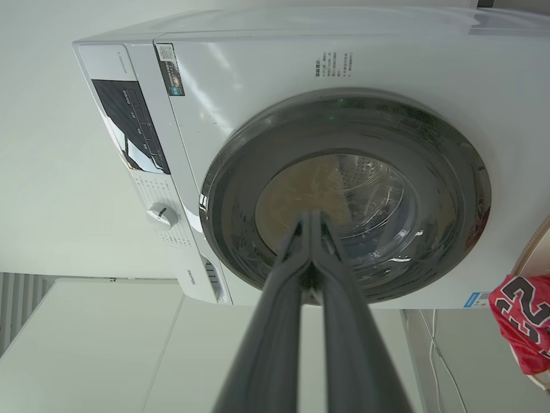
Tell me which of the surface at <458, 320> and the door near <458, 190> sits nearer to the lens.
Looks like the door near <458, 190>.

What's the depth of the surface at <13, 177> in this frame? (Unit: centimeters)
Close to 140.0 centimeters.

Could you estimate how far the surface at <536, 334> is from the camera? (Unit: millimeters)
About 380 millimeters.

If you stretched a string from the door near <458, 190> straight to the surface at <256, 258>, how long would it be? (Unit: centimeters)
Just about 38.4 centimeters.

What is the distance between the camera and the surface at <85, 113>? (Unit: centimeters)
The depth is 114.0 centimeters.

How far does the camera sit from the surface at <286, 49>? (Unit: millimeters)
344 millimeters.

